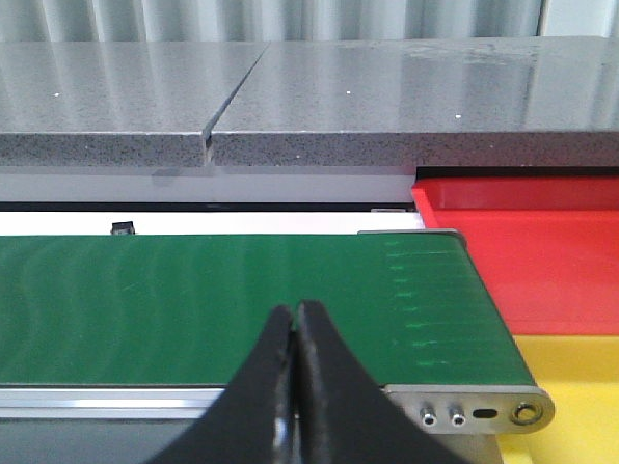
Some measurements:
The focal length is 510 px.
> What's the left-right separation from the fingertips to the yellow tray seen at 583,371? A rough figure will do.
Right: 0.18 metres
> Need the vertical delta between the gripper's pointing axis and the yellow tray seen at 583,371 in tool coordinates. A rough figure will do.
Down: 0.14 metres
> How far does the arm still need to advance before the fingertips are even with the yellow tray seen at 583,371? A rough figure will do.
0.17 metres
